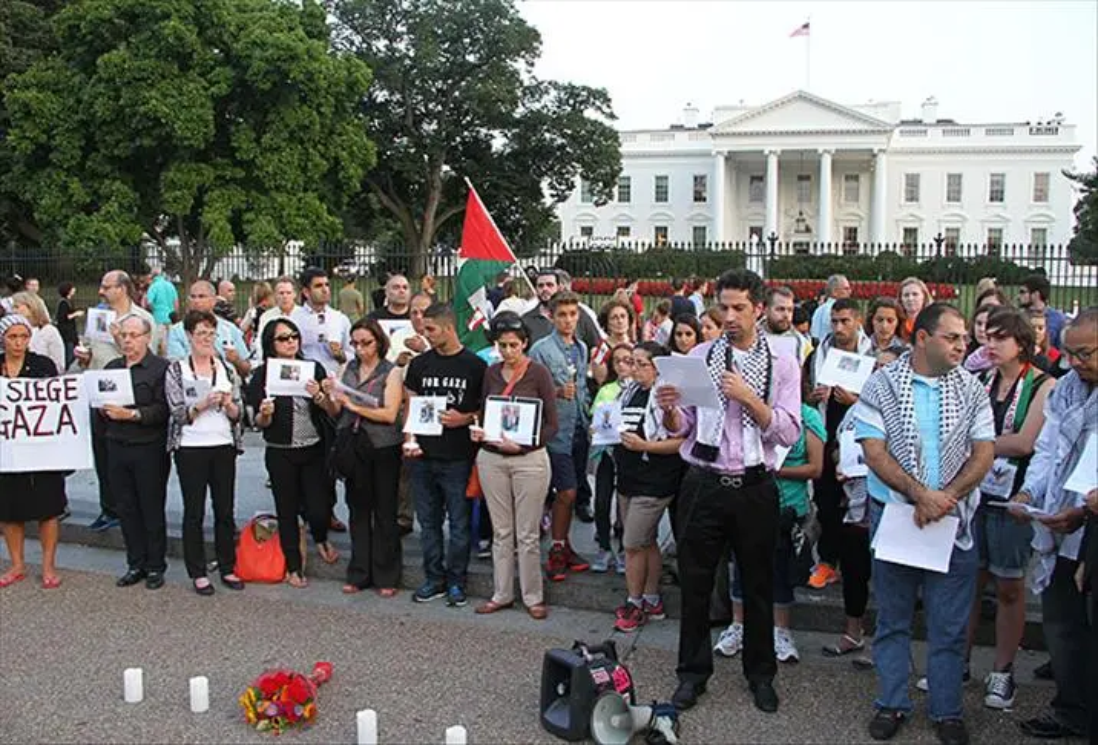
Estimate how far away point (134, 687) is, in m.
5.418
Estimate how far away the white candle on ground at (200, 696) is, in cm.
528.1
